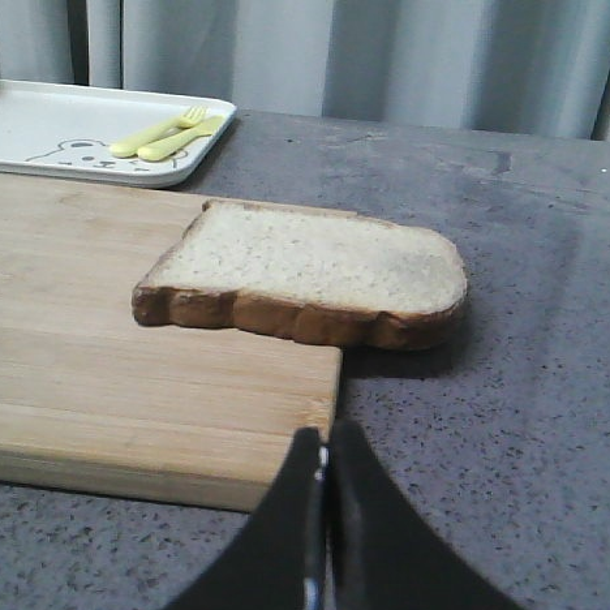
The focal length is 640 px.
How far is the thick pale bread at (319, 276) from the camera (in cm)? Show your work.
Real span ≈ 13.6 cm
Edges: (159, 259), (465, 293)
Span in the image = sqrt((465 - 159)^2 + (293 - 259)^2) = 308 px
Depth = focal length * real span / span in the image = 640 * 13.6 / 308 = 28.3 cm
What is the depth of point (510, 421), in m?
0.255
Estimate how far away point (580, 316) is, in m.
0.339
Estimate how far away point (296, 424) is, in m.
0.219
